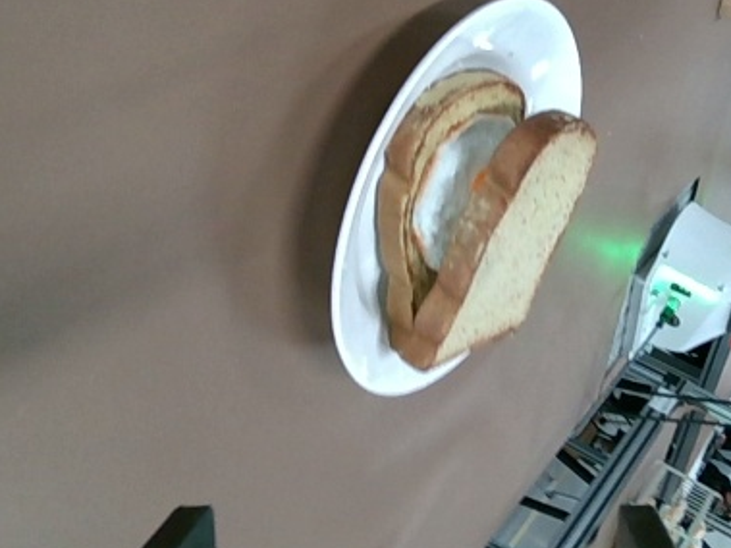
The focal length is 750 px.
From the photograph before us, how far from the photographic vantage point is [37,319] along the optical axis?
0.259m

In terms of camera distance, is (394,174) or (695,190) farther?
(695,190)

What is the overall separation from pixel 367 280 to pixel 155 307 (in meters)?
0.122

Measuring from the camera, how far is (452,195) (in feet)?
1.220

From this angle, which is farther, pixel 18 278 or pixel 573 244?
pixel 573 244

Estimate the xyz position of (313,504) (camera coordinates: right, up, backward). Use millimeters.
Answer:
(-30, -138, -463)

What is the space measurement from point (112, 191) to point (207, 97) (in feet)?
0.153

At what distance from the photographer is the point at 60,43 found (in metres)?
0.225

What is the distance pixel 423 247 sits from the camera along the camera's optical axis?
14.86 inches

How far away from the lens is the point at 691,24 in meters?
0.669

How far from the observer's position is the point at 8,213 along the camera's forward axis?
236 mm

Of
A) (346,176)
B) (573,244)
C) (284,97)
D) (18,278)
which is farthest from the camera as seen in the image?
(573,244)

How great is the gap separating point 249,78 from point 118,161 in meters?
0.059

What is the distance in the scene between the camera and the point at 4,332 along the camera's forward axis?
25.2 centimetres

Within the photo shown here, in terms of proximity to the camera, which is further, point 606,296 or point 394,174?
point 606,296

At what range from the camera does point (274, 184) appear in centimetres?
31.9

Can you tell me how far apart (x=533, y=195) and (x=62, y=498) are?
240mm

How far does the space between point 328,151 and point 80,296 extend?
12.2cm

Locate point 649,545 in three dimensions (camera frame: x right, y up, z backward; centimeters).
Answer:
(5.0, -4.8, -12.9)

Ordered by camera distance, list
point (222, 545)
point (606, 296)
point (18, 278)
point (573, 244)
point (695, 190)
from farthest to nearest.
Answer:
1. point (695, 190)
2. point (606, 296)
3. point (573, 244)
4. point (222, 545)
5. point (18, 278)

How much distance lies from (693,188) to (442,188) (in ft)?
2.357

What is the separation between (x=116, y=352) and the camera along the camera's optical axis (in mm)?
291

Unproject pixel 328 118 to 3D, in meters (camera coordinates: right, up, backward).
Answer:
(-0.015, 0.068, -0.328)
